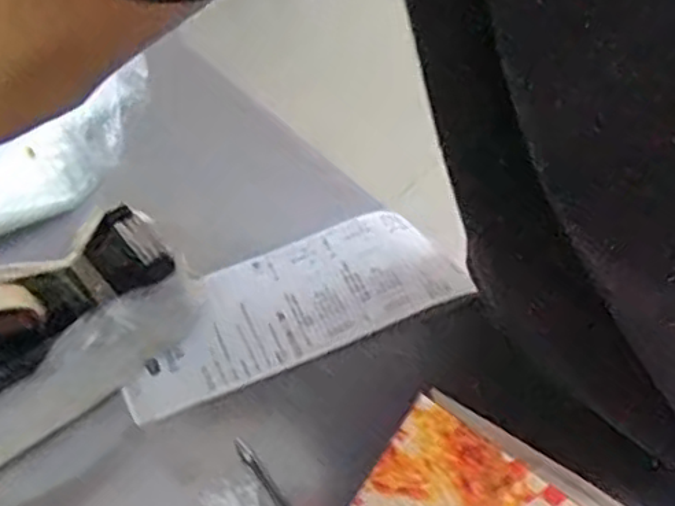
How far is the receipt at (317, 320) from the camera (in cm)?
50.1
